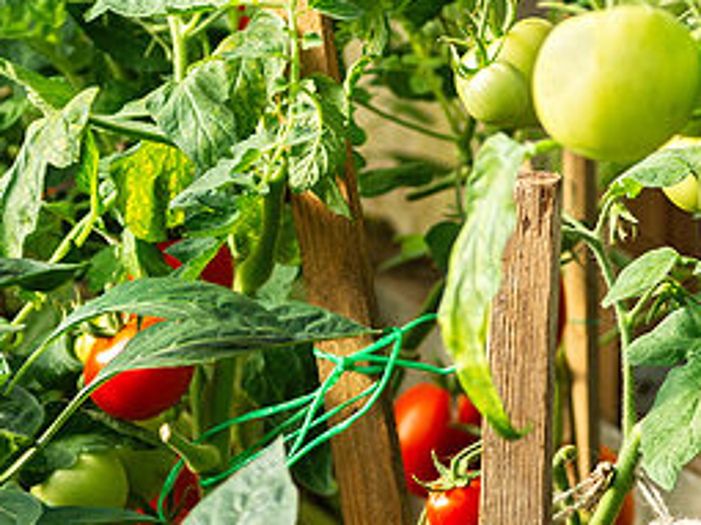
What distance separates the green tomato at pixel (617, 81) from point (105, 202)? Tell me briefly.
Looks like 0.52 m.
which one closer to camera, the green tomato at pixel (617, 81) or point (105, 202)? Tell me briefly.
Looks like the green tomato at pixel (617, 81).
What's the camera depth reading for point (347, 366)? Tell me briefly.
Somewhere near 1.61 m.
